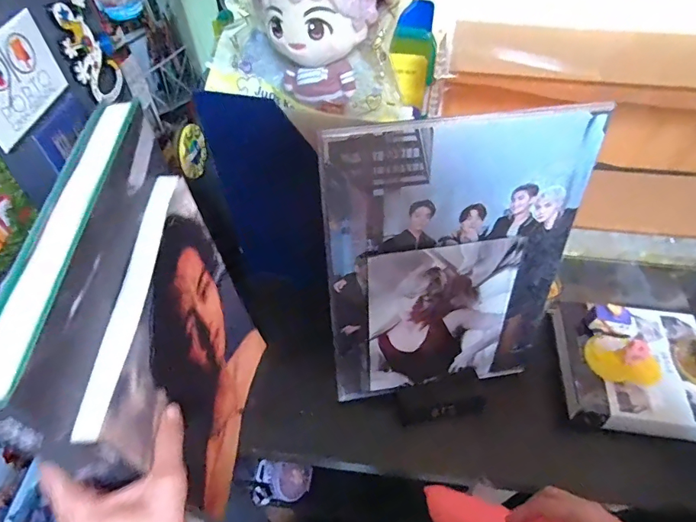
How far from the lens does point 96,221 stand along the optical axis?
0.926ft

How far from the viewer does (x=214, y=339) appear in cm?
46.0

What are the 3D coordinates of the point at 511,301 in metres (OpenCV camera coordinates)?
(0.182, 0.044, 0.485)

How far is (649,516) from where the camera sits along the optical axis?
0.689 m

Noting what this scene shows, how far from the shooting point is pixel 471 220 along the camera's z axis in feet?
1.341

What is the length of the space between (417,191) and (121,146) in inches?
9.35

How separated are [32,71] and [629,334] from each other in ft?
2.200

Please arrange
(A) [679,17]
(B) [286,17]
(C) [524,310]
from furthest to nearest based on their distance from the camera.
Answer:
1. (A) [679,17]
2. (C) [524,310]
3. (B) [286,17]

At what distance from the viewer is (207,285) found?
0.440 meters

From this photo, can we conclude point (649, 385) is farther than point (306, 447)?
No

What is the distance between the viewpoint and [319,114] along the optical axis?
1.407 ft

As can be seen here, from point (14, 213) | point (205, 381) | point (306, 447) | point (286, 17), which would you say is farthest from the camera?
point (306, 447)

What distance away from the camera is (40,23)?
30.7 cm

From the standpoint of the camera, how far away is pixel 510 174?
38.3cm

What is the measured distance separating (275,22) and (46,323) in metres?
0.298

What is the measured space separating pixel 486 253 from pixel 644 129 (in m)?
0.325

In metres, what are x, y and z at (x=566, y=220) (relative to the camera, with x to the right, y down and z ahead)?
(0.214, -0.039, 0.427)

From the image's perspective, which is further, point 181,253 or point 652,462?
point 652,462

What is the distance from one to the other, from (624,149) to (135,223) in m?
0.627

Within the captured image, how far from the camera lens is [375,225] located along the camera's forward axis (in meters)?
0.394

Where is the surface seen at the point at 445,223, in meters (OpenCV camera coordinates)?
(0.090, -0.034, 0.406)

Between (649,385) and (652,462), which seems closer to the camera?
(649,385)

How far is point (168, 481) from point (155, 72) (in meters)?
0.385
